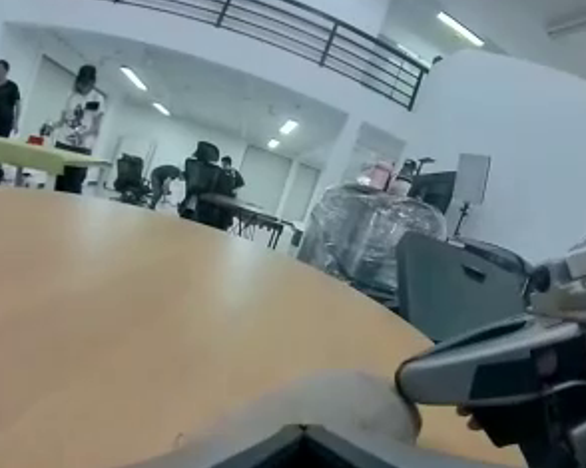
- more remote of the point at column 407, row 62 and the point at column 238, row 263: The point at column 407, row 62.
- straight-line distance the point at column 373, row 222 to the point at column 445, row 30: 18.2 feet.
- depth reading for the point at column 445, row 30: 15.4 feet.
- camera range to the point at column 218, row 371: 0.8 feet.
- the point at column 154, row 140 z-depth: 22.4 feet.
